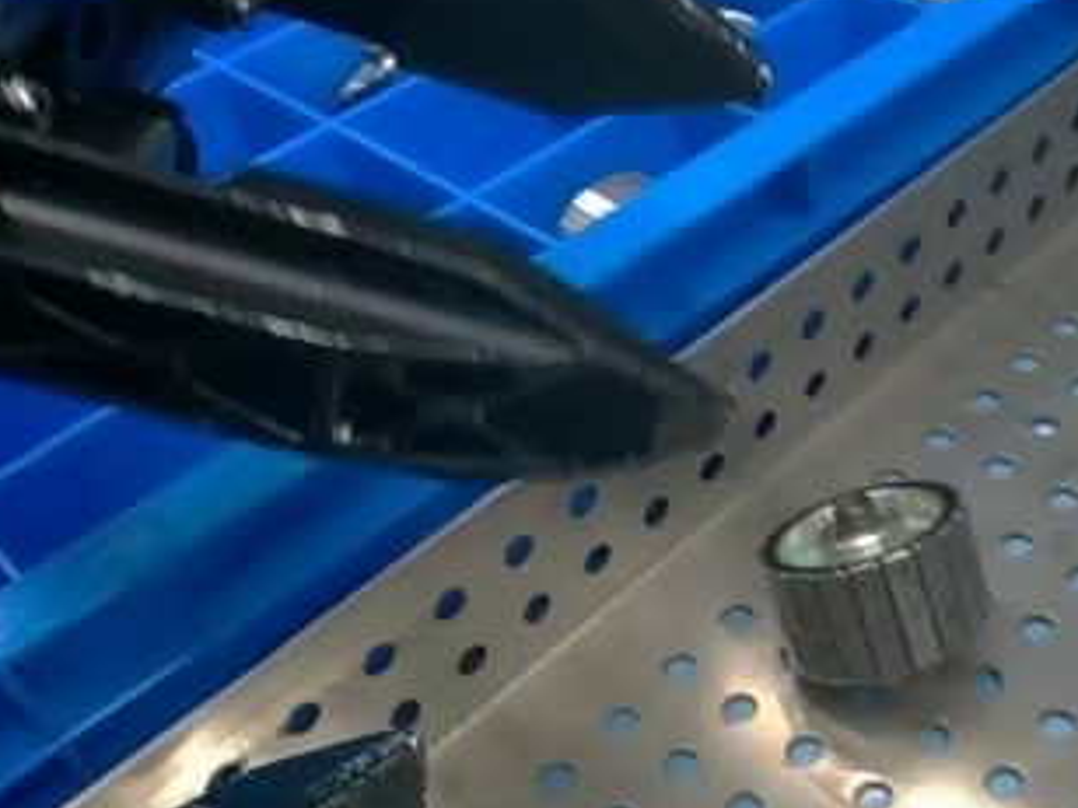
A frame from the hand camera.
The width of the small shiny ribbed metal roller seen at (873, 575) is 35 mm.
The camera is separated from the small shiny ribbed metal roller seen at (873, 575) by 227 mm.
